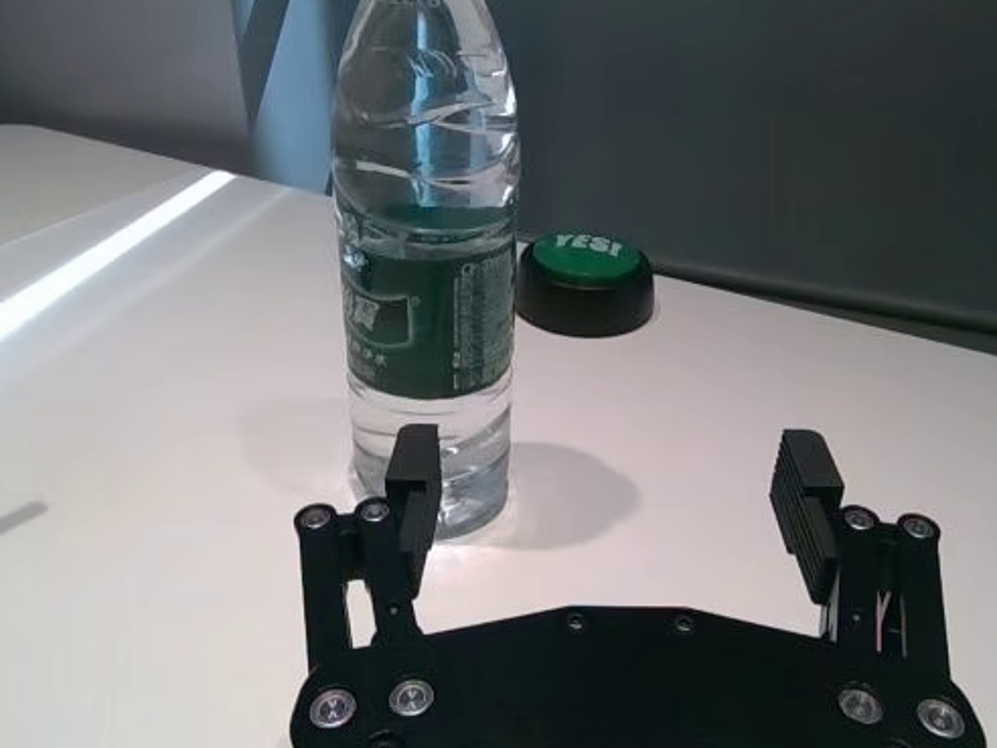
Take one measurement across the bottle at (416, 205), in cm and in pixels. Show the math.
Physical size ≈ 5.7 cm
Opposite edges: (335, 205), (515, 205)
Size in the image = 515 - 335 = 180 px
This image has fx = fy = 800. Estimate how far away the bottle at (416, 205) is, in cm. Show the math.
Distance from the camera = focal length × physical size / size in the image = 800 × 5.7 / 180 = 25.3 cm
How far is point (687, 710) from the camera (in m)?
0.103
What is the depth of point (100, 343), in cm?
42.5
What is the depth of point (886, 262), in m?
1.006
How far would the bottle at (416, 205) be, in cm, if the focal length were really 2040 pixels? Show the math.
Distance from the camera = focal length × physical size / size in the image = 2040 × 5.7 / 180 = 64.6 cm
